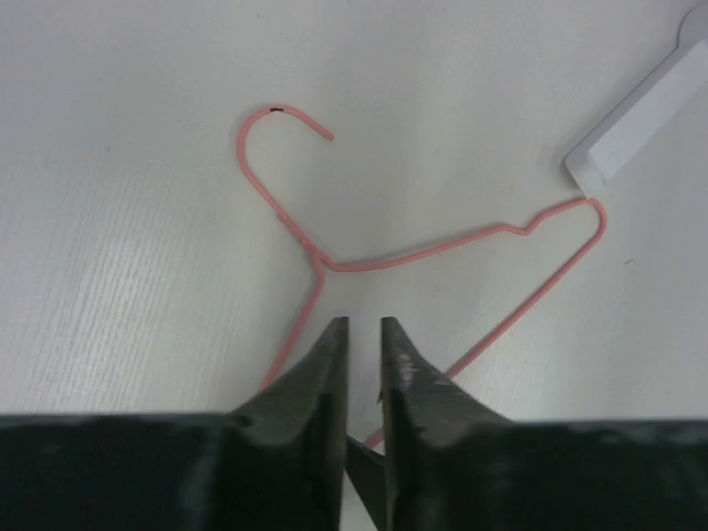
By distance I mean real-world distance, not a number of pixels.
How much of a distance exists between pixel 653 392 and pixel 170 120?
417 millimetres

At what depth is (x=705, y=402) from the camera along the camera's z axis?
404 mm

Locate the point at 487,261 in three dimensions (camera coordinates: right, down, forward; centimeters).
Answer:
(9.5, -0.3, 33.8)

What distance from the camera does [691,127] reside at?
0.381 meters

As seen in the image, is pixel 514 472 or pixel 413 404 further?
pixel 413 404

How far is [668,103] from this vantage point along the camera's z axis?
34.8cm

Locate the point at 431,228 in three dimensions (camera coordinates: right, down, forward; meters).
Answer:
(0.053, -0.025, 0.325)

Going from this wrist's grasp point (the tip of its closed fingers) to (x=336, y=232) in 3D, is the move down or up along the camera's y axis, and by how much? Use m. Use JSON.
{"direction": "up", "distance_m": 0.040}

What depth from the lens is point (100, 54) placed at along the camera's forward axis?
266 millimetres

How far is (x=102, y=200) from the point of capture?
0.271m

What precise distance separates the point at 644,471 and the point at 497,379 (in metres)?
0.334

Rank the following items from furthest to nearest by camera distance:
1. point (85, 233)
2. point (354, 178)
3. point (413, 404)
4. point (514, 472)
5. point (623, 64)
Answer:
point (623, 64) → point (354, 178) → point (85, 233) → point (413, 404) → point (514, 472)

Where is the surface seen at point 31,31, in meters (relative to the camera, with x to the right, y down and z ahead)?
(-0.171, -0.124, 0.258)

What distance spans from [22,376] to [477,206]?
29.5 cm

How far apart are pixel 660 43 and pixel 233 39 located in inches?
12.91

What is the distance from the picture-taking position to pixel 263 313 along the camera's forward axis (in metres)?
0.298

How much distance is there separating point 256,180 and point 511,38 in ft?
0.680

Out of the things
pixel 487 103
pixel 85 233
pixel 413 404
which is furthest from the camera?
pixel 487 103

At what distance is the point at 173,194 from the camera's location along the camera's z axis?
28.0 cm

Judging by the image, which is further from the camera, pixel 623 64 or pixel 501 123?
pixel 623 64

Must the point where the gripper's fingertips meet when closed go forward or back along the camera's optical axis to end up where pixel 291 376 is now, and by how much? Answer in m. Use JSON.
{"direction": "back", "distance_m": 0.055}

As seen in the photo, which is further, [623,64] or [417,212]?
[623,64]

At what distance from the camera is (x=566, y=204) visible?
34.8cm

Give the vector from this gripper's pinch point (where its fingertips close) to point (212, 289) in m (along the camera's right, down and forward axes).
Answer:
(-0.088, -0.005, 0.140)

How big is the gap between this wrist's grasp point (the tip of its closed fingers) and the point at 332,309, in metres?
0.162

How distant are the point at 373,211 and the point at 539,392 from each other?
18.8cm

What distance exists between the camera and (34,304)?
0.870ft
